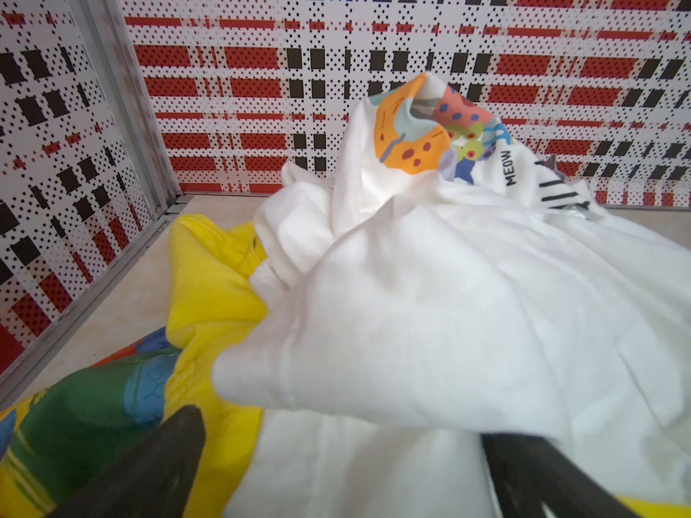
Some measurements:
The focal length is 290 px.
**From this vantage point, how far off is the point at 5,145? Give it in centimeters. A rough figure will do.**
26 cm.

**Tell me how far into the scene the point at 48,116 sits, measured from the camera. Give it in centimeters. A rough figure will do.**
30 cm.

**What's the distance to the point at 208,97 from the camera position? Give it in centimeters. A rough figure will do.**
41 cm.

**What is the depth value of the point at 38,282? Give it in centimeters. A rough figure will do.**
29 cm.

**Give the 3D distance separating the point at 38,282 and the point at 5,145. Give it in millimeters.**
124 mm.

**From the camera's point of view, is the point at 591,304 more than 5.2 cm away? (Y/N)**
Y.

